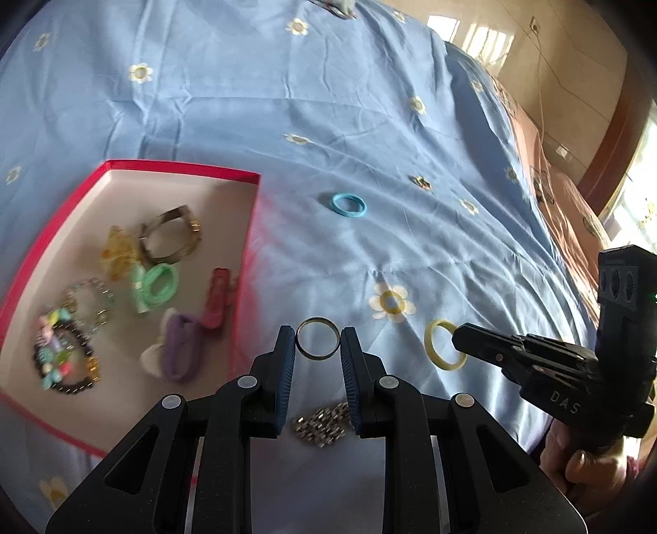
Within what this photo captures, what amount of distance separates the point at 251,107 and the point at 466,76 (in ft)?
2.150

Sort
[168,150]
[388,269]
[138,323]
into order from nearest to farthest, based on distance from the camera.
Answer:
[138,323] < [388,269] < [168,150]

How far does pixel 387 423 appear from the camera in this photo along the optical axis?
65 millimetres

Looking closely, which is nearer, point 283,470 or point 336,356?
point 283,470

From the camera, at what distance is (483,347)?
0.137m

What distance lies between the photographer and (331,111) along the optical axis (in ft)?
1.389

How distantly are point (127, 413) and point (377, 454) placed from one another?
0.538 ft

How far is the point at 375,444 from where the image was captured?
0.442ft

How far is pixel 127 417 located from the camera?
106mm

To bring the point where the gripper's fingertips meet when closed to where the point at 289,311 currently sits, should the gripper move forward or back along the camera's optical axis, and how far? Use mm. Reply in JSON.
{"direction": "forward", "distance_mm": 61}

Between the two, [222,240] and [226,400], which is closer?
[226,400]

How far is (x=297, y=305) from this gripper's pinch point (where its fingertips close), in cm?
6.8

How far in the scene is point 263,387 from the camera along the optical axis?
0.076 metres

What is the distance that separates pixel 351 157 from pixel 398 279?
8.99 inches

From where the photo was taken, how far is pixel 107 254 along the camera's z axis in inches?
5.92

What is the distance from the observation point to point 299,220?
26.5cm

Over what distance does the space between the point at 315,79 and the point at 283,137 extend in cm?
17.3

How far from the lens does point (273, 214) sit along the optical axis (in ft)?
0.864

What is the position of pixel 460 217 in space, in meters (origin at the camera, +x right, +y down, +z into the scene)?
(0.218, -0.081, 0.335)

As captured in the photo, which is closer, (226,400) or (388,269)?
(226,400)

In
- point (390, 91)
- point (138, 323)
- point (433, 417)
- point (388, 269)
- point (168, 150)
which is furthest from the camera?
point (390, 91)

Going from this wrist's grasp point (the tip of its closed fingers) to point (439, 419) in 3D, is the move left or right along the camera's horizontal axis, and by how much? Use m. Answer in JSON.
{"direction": "right", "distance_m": 0.039}

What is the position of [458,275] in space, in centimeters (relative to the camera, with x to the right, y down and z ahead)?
(17.0, 0.6, 26.9)

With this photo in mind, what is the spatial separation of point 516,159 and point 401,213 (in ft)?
1.831

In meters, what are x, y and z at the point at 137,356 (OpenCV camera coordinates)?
(-0.122, 0.059, 0.134)

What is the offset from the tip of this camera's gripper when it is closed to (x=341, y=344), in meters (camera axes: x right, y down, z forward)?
(0.012, -0.001, -0.020)
